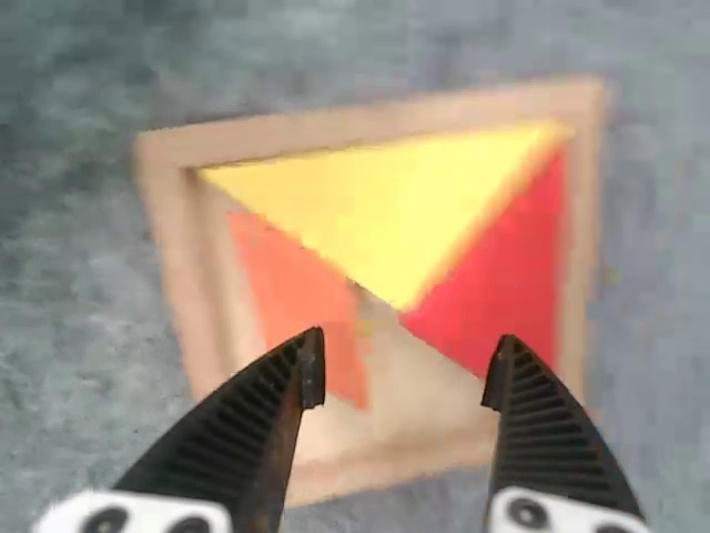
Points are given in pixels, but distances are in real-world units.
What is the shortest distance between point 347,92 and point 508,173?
5.0 cm

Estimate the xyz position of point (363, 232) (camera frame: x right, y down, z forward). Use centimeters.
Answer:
(0.4, -0.8, 14.1)

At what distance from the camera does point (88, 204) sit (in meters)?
0.137

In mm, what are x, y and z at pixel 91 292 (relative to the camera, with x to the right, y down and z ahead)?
(-73, 9, 145)

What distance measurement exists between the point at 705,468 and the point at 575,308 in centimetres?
11.5

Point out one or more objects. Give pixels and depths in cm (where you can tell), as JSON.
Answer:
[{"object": "yellow triangle", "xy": [388, 210]}, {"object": "square wooden tray", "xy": [168, 254], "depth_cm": 13.6}, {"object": "red triangle", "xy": [499, 289], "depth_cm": 15.3}]

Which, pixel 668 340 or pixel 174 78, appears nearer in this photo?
pixel 174 78

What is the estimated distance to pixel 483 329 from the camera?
156 millimetres

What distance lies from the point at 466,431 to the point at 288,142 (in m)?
0.116

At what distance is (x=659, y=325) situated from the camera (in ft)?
0.596

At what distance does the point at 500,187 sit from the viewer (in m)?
0.143

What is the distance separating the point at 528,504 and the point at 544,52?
0.399 ft

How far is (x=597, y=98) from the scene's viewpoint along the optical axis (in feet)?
0.476

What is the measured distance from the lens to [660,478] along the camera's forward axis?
0.677 feet

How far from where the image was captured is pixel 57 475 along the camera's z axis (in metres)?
0.161

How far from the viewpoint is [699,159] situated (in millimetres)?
163
